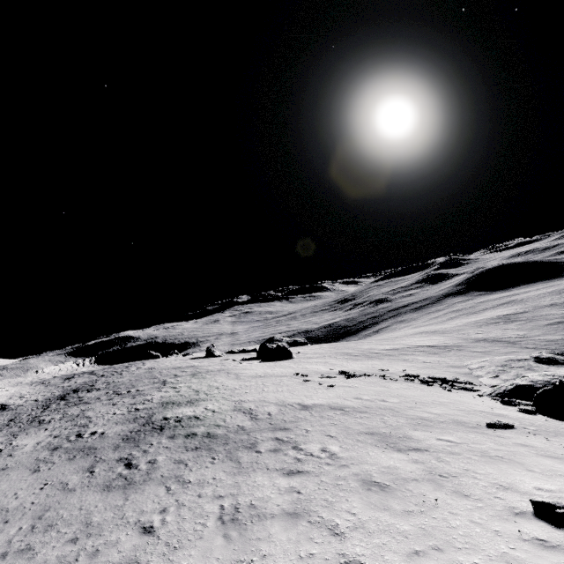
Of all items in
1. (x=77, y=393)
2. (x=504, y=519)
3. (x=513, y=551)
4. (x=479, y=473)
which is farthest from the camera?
(x=77, y=393)

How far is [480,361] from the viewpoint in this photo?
3225 cm

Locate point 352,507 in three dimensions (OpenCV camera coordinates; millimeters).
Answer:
(1825, 5867, 7348)

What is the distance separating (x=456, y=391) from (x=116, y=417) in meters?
25.7

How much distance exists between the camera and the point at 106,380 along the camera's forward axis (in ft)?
130

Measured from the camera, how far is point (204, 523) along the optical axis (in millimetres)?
7699

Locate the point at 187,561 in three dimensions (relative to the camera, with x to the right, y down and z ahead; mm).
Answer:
(-2161, 6383, 6434)

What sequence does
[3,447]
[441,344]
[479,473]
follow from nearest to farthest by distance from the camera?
[479,473] → [3,447] → [441,344]

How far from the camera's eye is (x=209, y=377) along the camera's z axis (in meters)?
29.0

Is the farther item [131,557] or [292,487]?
[292,487]

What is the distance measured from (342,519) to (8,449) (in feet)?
76.0

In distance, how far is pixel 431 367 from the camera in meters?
32.6

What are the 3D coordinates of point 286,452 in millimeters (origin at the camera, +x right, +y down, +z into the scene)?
(191, 6718, 11109)

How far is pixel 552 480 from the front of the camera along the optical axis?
24.1 feet

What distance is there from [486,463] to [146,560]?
969 centimetres

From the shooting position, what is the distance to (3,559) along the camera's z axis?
783 centimetres

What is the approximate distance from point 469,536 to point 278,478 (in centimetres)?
545

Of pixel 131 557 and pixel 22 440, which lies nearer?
pixel 131 557

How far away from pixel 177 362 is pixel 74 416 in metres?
20.8

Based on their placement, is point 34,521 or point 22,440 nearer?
point 34,521

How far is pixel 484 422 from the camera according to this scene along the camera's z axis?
12773 millimetres

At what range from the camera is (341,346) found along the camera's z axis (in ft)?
187

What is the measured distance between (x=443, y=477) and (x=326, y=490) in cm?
340
